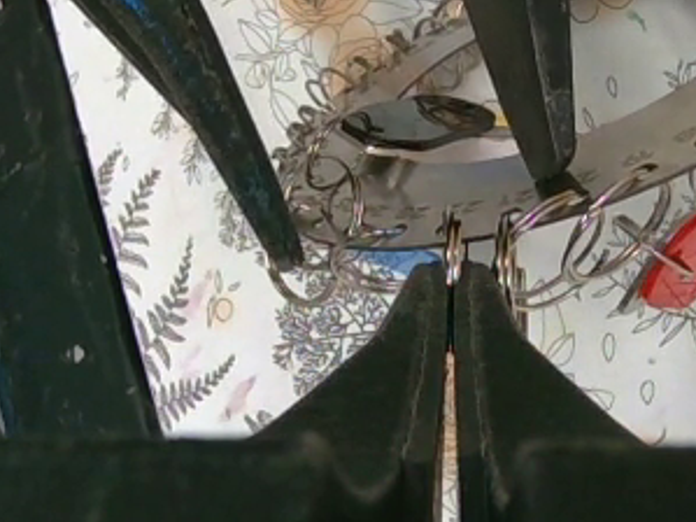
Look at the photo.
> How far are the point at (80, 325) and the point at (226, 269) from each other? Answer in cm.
7.0
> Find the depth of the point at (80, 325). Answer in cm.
34.8
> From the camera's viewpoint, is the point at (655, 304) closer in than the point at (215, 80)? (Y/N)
N
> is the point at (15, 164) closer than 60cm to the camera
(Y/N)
Y
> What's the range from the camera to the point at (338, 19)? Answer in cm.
29.2
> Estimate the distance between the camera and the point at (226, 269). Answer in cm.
31.2
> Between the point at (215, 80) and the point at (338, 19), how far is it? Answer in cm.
17.5
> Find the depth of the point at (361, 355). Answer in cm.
10.4
